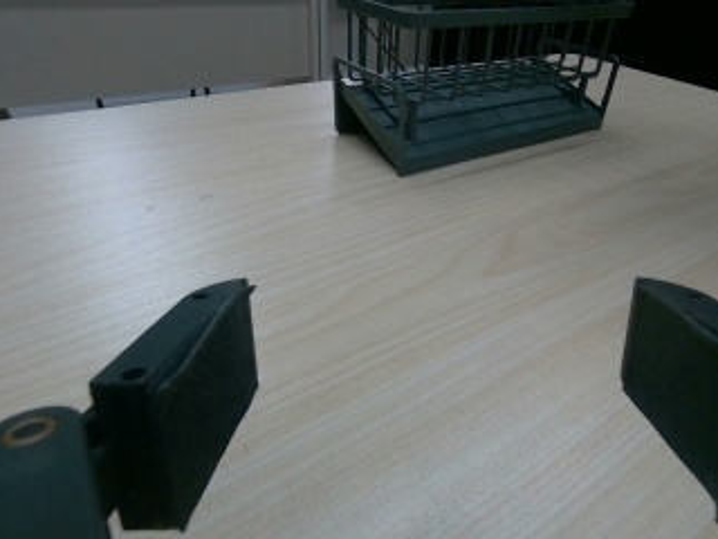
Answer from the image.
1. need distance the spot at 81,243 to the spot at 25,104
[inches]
57.2 inches.
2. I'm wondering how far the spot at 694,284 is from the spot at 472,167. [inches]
7.2 inches.
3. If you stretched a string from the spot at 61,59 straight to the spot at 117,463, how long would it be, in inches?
64.9 inches.
